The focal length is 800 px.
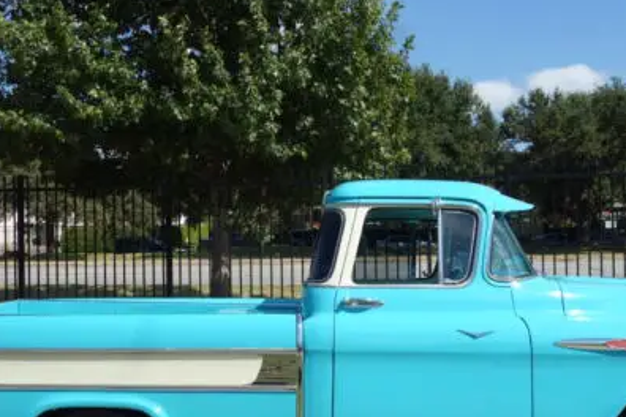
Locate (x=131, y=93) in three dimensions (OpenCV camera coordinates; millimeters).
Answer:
(-2743, -1735, 12172)

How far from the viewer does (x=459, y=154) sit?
43987 mm

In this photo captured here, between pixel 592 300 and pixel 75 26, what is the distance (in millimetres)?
9850

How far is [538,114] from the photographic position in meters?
43.4

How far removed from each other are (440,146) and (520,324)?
39.7 m

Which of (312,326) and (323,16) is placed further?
(323,16)

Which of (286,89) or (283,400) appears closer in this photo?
(283,400)

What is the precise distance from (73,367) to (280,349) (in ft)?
3.99

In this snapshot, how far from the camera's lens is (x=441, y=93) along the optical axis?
4572 centimetres

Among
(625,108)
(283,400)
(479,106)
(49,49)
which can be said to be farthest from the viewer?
(479,106)

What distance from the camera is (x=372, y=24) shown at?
43.9 feet

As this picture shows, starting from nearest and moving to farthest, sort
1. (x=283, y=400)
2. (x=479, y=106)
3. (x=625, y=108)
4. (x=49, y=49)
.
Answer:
(x=283, y=400)
(x=49, y=49)
(x=625, y=108)
(x=479, y=106)

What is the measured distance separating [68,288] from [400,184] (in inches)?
560

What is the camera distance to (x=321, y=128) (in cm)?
1281

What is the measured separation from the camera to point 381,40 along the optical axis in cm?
1394

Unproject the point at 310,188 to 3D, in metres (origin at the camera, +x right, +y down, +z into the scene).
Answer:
(-0.04, -0.34, 13.94)

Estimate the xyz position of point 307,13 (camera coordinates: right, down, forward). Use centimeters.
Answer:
(-9, -310, 1277)

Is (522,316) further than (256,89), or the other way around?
(256,89)

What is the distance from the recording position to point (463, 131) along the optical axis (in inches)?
1776

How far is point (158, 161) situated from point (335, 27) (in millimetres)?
3651

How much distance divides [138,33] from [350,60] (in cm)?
363

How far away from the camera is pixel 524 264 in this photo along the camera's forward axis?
16.5 ft

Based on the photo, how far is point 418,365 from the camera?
4.51m
